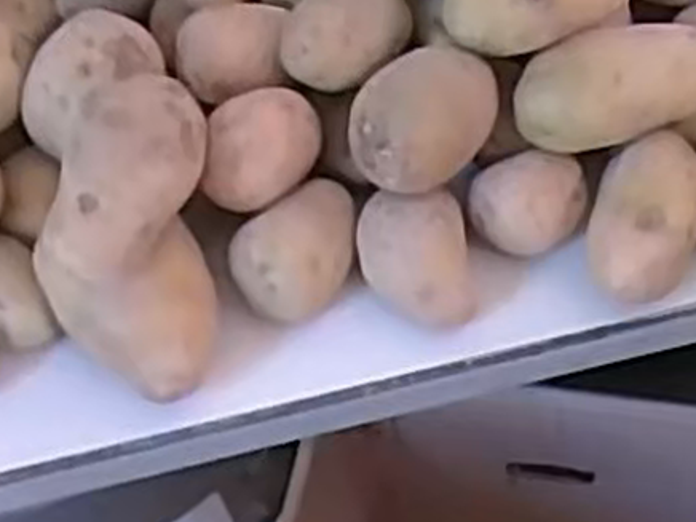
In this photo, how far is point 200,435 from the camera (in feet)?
1.836

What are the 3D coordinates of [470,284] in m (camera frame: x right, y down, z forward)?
(0.055, 0.011, 0.559)

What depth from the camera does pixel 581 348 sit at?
55.6 centimetres

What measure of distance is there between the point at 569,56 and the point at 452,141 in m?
0.066

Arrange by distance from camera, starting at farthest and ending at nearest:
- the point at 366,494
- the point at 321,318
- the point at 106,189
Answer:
the point at 366,494, the point at 321,318, the point at 106,189

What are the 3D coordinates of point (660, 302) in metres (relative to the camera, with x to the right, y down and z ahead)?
(0.141, 0.019, 0.548)

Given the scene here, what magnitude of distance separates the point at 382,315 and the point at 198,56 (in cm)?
14.8

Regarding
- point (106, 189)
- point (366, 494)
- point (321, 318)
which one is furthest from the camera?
point (366, 494)

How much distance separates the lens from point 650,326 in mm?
552

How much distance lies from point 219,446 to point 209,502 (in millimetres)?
163

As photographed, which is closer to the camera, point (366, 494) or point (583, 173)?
point (583, 173)

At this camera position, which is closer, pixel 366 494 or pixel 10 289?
pixel 10 289

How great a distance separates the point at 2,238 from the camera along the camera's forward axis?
23.81 inches

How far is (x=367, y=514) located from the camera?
2.692ft

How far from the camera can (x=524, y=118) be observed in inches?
21.90

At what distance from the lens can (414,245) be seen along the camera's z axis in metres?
0.547

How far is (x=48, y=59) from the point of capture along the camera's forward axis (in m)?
0.587

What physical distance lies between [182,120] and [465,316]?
0.148 metres

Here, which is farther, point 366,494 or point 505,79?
point 366,494

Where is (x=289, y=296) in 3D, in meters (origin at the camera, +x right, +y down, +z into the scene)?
(-0.026, 0.016, 0.569)

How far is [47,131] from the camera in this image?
592 millimetres

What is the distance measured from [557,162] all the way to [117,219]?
7.70 inches

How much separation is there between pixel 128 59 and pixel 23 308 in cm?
12.3
